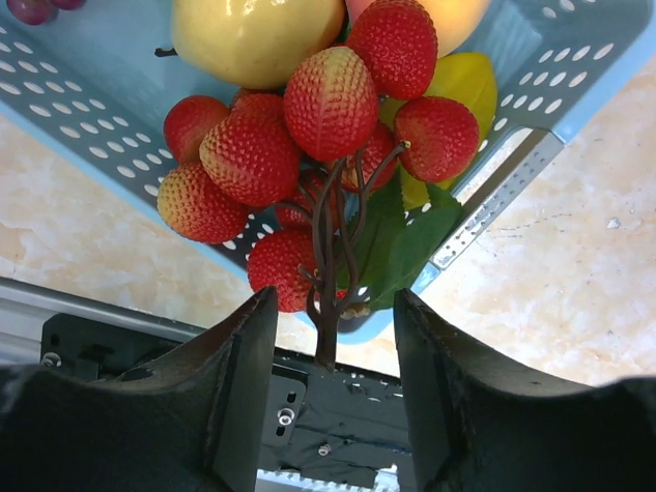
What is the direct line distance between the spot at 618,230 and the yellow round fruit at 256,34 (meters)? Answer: approx. 0.270 metres
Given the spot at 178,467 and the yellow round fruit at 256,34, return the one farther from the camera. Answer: the yellow round fruit at 256,34
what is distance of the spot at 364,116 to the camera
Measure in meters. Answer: approx. 0.146 metres
